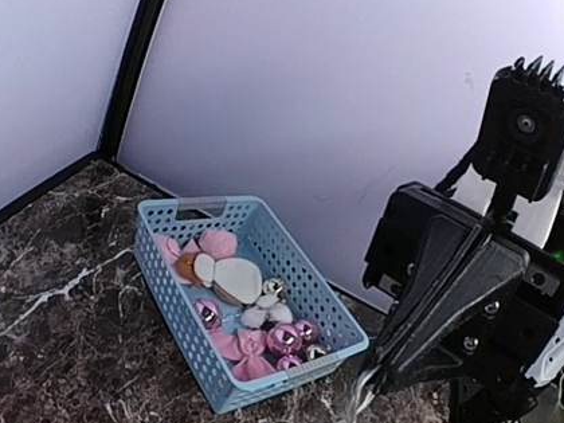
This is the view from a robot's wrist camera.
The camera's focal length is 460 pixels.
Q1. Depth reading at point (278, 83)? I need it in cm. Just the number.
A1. 71.0

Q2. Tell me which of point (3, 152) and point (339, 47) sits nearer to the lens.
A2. point (3, 152)

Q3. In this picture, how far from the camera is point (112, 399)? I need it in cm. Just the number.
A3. 44.6

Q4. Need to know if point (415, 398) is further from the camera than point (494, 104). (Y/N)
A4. Y

